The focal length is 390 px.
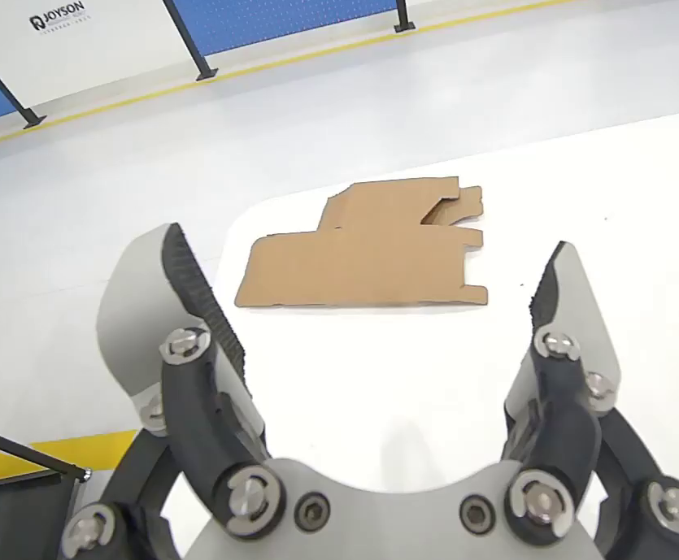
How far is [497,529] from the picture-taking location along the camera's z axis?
5.9 cm

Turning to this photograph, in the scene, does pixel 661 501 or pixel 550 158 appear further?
pixel 550 158

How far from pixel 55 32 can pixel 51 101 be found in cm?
54.4

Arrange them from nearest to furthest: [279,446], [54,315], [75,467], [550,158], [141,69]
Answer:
[279,446] < [550,158] < [75,467] < [54,315] < [141,69]

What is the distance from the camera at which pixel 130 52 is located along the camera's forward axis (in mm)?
2630

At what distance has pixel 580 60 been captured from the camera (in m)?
1.69

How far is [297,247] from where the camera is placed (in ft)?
1.30

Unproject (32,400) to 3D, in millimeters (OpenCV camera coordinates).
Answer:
(-1007, 394, 1399)

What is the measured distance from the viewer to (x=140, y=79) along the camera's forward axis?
2.81 metres

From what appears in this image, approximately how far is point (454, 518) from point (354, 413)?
0.759ft

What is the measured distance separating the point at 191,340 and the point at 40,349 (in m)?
1.79

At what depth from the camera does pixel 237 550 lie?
62mm

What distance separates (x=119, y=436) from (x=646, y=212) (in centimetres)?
141.7

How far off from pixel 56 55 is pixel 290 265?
130.45 inches

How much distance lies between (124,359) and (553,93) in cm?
199.9

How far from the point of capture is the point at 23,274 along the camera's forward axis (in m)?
1.84

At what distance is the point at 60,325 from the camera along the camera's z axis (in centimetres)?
157.8

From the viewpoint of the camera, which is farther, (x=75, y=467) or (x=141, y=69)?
(x=141, y=69)

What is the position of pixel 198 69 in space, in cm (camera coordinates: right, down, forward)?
(-98.8, -146.5, 269.6)

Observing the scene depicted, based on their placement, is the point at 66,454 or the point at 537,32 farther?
the point at 537,32

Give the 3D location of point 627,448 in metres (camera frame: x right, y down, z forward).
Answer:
(0.063, 0.038, 0.080)

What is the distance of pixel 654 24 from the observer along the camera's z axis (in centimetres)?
173.6

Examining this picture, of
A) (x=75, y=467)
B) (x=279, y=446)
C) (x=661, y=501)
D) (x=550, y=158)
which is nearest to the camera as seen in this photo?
(x=661, y=501)
